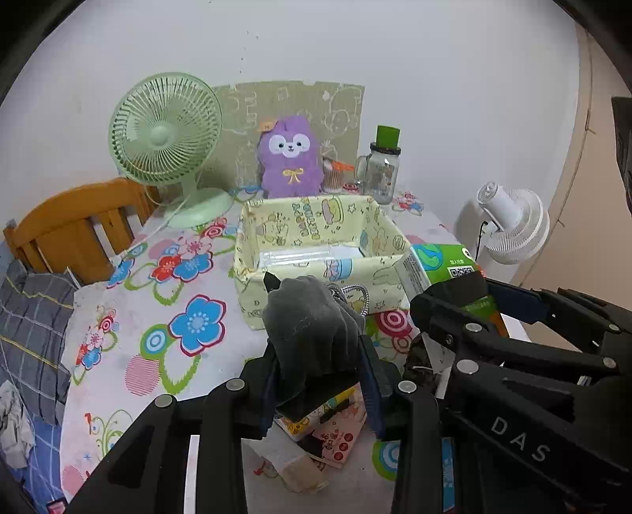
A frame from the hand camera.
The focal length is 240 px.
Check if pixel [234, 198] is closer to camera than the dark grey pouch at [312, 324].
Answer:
No.
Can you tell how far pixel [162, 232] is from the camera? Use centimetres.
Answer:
About 44 cm.
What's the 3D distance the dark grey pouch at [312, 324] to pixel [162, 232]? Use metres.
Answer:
About 0.50 m.
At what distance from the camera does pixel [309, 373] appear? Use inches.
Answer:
About 4 in.
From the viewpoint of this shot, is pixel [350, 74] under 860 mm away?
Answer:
Yes.
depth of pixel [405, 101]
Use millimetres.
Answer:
About 501 mm.
